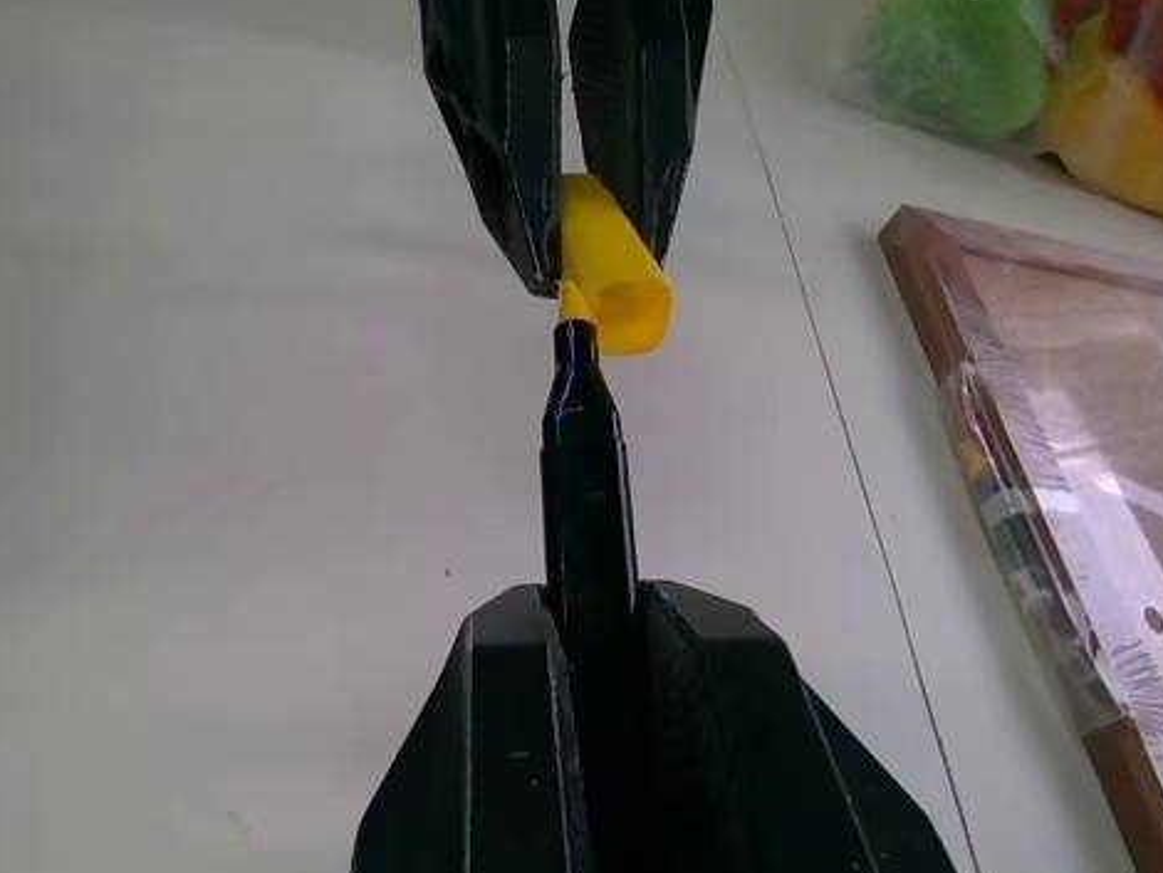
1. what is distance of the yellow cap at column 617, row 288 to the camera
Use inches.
That's 4.8 inches.
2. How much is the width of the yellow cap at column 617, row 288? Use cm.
That'd be about 1.2 centimeters.
